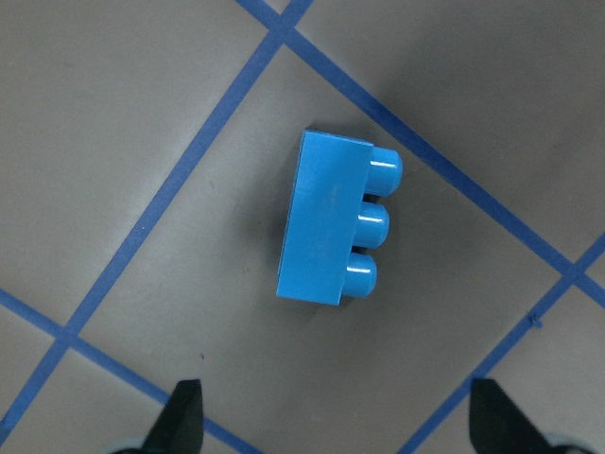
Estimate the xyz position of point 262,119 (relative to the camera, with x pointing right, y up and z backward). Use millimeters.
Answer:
(-25, 64, -259)

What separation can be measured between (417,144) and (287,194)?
8.4cm

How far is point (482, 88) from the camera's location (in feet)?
0.846

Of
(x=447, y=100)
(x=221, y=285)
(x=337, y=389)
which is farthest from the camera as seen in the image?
(x=337, y=389)

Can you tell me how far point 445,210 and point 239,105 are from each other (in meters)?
0.142

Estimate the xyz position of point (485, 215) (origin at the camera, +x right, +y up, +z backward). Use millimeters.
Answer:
(114, 9, -277)

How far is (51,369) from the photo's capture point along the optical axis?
11.59 inches

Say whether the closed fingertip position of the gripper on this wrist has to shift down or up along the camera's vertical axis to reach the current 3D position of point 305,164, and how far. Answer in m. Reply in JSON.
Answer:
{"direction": "up", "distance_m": 0.092}

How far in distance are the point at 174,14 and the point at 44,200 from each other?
135 mm

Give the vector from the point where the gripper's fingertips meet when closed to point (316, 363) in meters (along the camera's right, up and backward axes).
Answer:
(-0.005, -0.035, -0.140)

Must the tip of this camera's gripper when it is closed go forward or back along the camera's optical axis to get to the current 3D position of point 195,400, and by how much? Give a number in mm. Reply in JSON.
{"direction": "back", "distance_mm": 26}

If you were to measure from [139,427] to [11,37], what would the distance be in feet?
0.847

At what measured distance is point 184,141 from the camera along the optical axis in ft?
0.854

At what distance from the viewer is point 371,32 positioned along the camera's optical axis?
0.249 metres

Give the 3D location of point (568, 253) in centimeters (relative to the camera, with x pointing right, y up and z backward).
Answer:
(17.2, -1.6, -28.5)

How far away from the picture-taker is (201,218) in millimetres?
272

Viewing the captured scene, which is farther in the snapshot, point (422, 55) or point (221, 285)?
point (221, 285)

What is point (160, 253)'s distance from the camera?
0.277m

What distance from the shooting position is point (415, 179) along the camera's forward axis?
270 millimetres

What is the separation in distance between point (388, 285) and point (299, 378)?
9.0 centimetres

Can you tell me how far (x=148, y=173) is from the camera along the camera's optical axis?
26.4 cm

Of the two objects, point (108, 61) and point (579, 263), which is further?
point (579, 263)

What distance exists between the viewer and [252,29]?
24.6 cm

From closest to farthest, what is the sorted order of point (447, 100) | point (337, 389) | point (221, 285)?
point (447, 100) < point (221, 285) < point (337, 389)

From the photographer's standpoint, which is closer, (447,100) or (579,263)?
(447,100)

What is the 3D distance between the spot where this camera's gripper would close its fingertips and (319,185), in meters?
0.111
